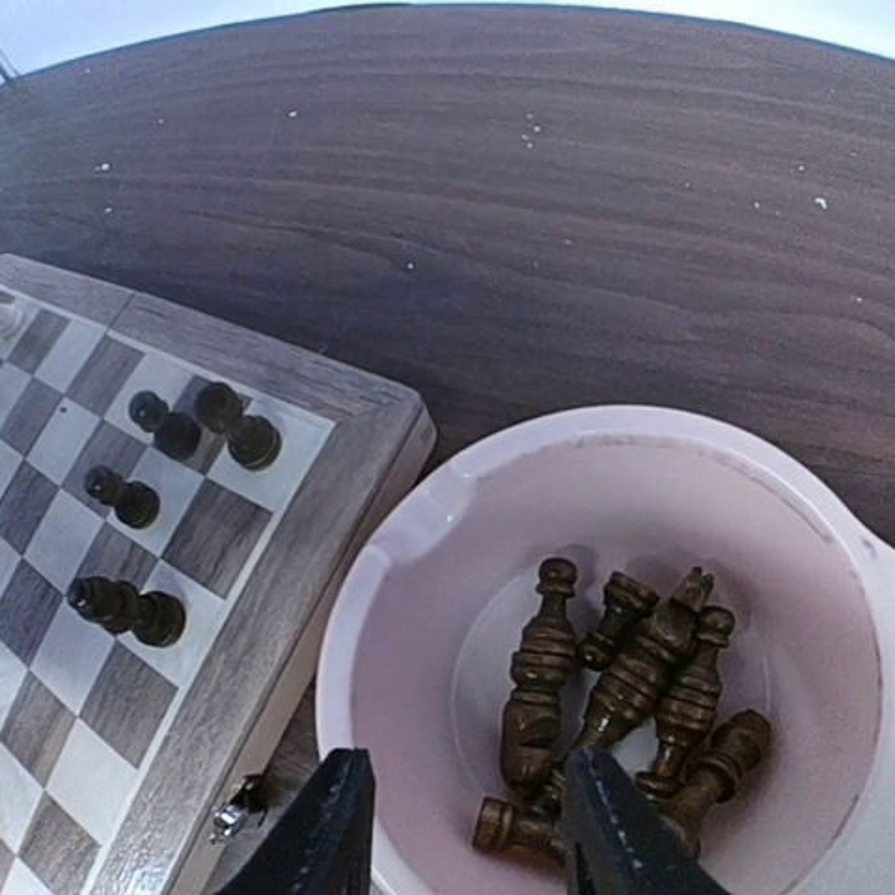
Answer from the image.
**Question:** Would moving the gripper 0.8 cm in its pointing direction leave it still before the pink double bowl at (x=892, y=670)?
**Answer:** yep

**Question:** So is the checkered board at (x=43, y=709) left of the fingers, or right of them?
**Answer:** Left, judging by the image.

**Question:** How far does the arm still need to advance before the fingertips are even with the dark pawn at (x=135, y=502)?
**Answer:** It's 9.8 cm.

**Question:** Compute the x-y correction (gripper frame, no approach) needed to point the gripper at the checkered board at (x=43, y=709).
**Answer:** It's 14.0 cm to the left and 6.2 cm down in the gripper's frame.

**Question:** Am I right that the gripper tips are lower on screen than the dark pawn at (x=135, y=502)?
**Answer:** Yep.

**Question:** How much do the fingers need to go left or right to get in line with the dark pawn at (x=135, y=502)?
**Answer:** 10.4 cm to the left or so.

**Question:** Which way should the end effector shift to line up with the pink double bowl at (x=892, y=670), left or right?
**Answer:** I'm going with right.

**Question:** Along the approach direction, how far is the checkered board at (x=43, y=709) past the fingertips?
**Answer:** About 5.5 cm, forward only.

